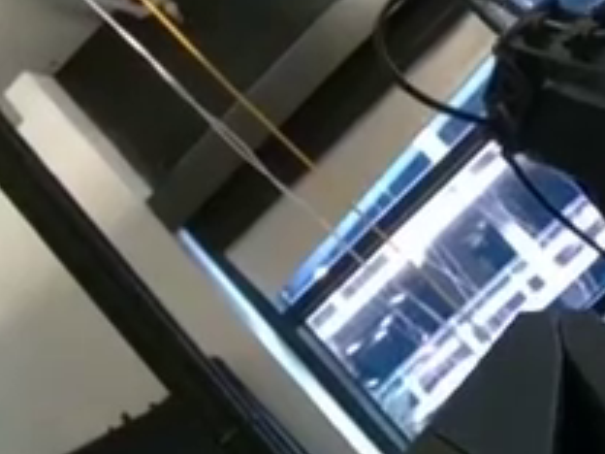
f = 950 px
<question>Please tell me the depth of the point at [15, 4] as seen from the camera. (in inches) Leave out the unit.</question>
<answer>146.2</answer>
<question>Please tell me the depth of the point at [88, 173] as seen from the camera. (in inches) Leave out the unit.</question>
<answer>157.1</answer>
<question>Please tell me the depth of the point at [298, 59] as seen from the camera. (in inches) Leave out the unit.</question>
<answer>146.5</answer>
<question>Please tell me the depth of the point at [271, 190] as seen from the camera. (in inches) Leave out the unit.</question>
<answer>155.8</answer>
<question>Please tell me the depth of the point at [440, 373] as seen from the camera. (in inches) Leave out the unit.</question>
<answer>152.2</answer>
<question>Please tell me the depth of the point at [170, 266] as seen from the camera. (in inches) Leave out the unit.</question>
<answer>153.5</answer>
